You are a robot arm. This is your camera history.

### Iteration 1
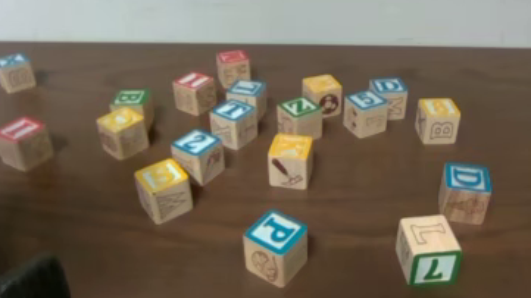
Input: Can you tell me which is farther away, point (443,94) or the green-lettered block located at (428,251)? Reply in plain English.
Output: Point (443,94) is the more distant one.
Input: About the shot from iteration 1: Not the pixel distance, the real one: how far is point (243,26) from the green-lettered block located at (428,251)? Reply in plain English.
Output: 16.5 inches

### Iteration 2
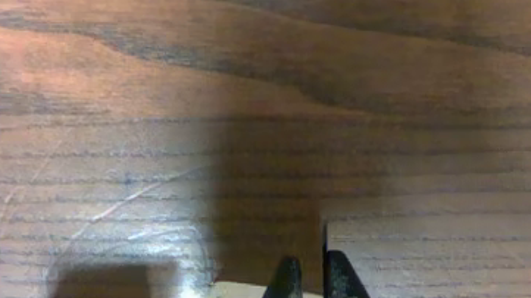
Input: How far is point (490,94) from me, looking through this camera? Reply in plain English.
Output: Estimated at 4.6 inches.
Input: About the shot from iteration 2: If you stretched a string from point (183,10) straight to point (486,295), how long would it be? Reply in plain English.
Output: That's roughly 4.2 inches.
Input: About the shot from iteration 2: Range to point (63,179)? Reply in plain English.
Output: I'd estimate 5.0 inches.
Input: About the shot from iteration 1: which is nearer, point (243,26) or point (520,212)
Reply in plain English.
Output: The nearer one is point (520,212).
